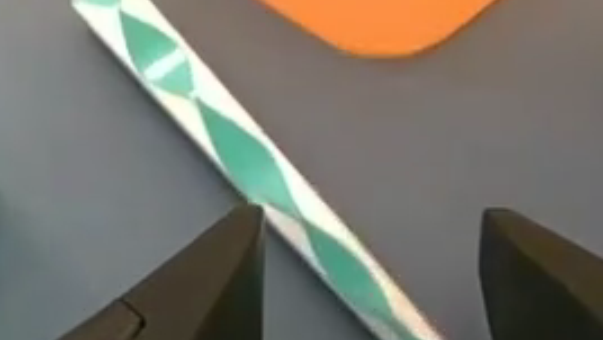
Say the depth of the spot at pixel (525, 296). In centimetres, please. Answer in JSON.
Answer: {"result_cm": 8.8}
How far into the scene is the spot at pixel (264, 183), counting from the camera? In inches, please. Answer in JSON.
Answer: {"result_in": 5.2}
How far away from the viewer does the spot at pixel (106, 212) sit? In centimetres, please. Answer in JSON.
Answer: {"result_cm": 13.7}
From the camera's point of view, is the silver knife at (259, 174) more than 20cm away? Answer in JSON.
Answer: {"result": false}
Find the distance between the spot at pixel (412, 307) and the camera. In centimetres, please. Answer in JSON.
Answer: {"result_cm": 11.7}
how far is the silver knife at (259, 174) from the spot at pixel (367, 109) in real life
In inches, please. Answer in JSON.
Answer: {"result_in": 1.2}
